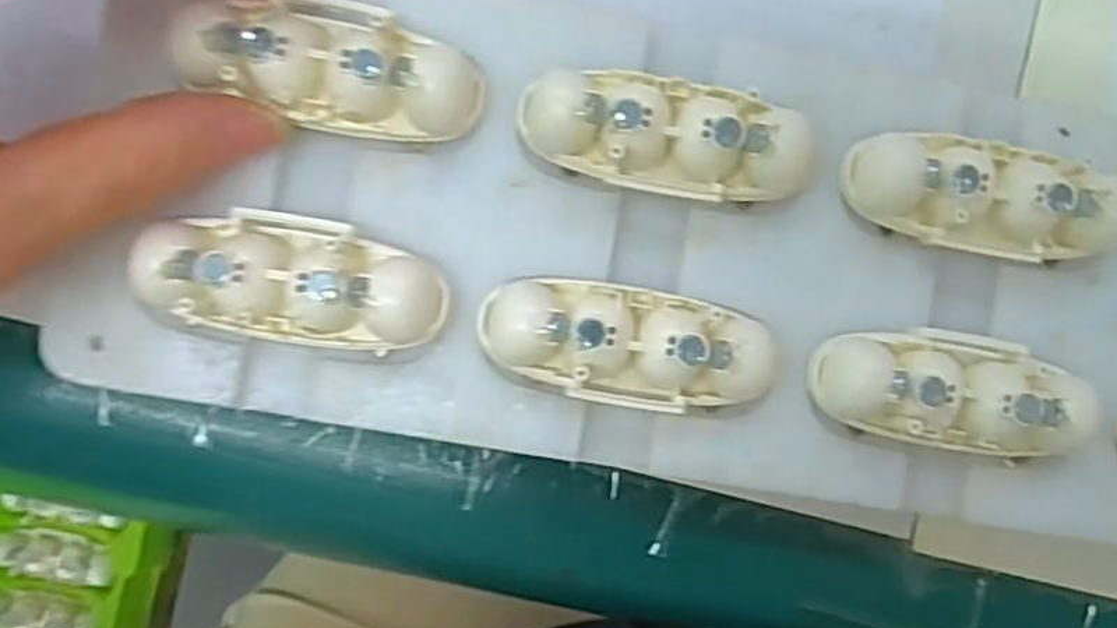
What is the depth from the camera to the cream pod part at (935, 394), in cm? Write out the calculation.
Opposite edges: (808, 366), (1100, 418)
True size across the view ≈ 6.5 cm
Size in the image = sqrt((1100 - 808)^2 + (418 - 366)^2) = 297 px
Focal length ≈ 910 px
Distance from the camera = focal length * true size / size in the image = 910 * 6.5 / 297 = 19.9 cm
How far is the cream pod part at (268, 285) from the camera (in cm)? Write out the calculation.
Opposite edges: (129, 254), (451, 303)
True size across the view ≈ 6.7 cm
Size in the image = sqrt((451 - 129)^2 + (303 - 254)^2) = 326 px
Distance from the camera = focal length * true size / size in the image = 910 * 6.7 / 326 = 18.7 cm
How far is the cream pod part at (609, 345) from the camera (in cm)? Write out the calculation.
Opposite edges: (477, 320), (777, 373)
True size across the view ≈ 6.5 cm
Size in the image = sqrt((777 - 477)^2 + (373 - 320)^2) = 305 px
Distance from the camera = focal length * true size / size in the image = 910 * 6.5 / 305 = 19.4 cm
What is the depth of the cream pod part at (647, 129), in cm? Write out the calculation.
Opposite edges: (517, 109), (813, 162)
True size across the view ≈ 6.4 cm
Size in the image = sqrt((813 - 517)^2 + (162 - 109)^2) = 301 px
Distance from the camera = focal length * true size / size in the image = 910 * 6.4 / 301 = 19.3 cm
